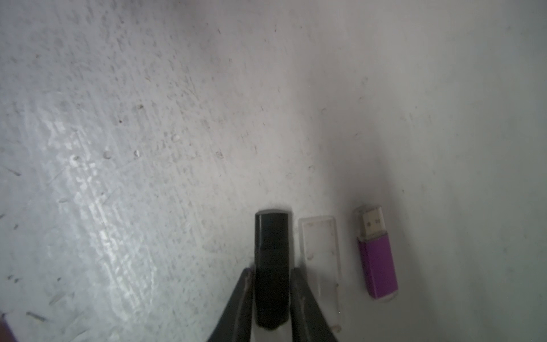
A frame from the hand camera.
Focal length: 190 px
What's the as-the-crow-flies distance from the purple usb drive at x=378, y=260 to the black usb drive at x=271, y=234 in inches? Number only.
2.5
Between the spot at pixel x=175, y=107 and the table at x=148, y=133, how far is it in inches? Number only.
0.6
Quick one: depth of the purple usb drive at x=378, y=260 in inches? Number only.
4.3
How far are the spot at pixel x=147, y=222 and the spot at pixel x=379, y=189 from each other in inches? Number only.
5.0
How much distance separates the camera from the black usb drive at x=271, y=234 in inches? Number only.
3.7
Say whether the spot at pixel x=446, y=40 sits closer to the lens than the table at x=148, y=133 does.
No.
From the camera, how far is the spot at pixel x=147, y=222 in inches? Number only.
3.5
